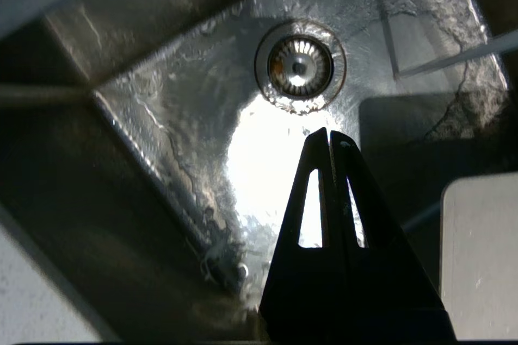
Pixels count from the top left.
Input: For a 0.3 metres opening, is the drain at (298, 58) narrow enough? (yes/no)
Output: Yes
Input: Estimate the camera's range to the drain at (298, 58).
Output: Close to 42.4 centimetres.
